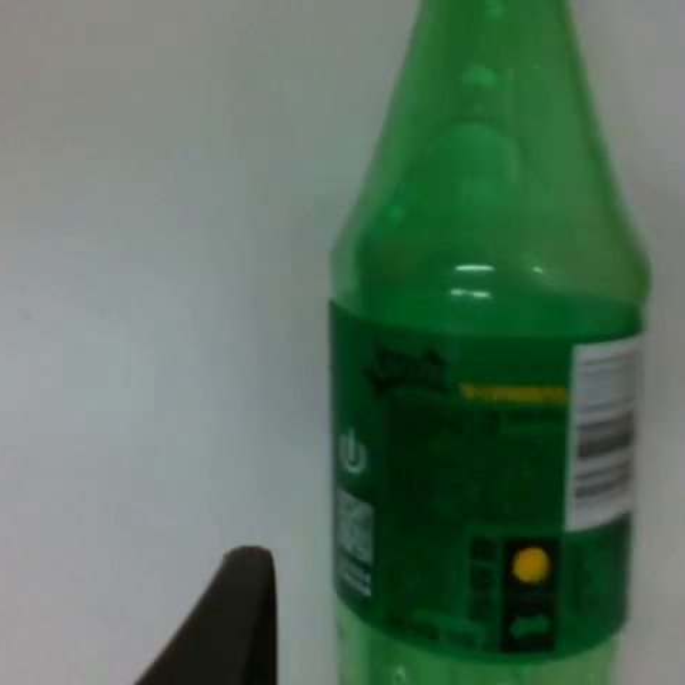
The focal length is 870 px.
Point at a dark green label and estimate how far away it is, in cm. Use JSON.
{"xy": [483, 450], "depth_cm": 15.2}
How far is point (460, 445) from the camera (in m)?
0.153
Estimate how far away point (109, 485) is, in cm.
21.1
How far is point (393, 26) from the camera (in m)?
0.192
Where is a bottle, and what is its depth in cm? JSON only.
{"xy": [493, 271], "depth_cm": 15.4}
